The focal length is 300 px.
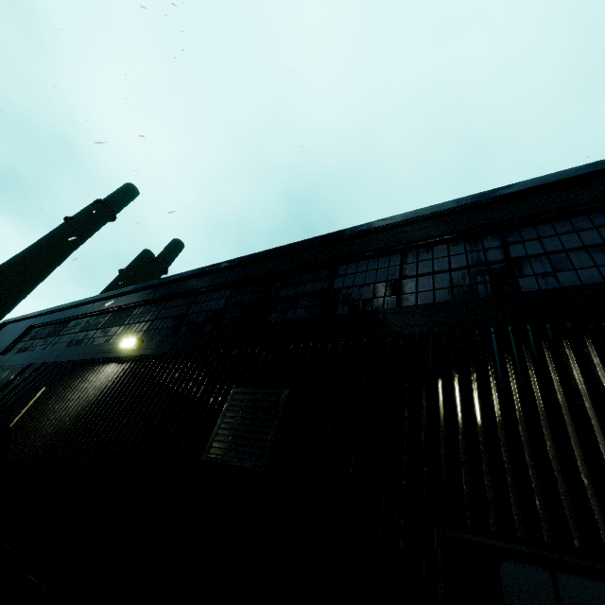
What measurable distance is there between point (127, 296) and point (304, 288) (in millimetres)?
6849

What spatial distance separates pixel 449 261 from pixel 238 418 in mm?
3861

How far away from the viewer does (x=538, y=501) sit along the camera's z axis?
2.29m

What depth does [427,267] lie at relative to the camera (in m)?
4.75

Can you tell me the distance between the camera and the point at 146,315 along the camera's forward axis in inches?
328

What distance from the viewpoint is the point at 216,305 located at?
6957 mm

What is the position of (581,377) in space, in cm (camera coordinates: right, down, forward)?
(250, 67, 271)

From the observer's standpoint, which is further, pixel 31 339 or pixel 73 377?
pixel 31 339

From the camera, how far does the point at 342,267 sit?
5770mm

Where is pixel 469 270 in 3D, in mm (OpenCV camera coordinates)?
(2392, -454, 4336)

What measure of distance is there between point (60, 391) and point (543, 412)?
9087mm

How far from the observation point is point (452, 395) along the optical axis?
3102 millimetres

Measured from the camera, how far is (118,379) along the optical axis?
632 centimetres

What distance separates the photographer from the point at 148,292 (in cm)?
906

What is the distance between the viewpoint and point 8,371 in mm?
9766

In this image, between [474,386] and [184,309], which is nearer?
[474,386]

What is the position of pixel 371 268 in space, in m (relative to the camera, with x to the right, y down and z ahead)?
(1.23, -0.59, 5.35)

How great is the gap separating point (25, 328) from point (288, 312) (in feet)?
43.5

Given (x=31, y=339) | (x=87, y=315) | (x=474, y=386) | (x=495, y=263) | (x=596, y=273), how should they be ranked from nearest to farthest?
(x=474, y=386) → (x=596, y=273) → (x=495, y=263) → (x=87, y=315) → (x=31, y=339)

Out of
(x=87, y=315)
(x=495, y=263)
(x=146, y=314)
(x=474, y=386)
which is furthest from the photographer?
(x=87, y=315)

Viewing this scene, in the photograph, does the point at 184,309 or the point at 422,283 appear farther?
the point at 184,309

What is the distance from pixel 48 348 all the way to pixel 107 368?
5082 millimetres

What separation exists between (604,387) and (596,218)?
8.64 feet
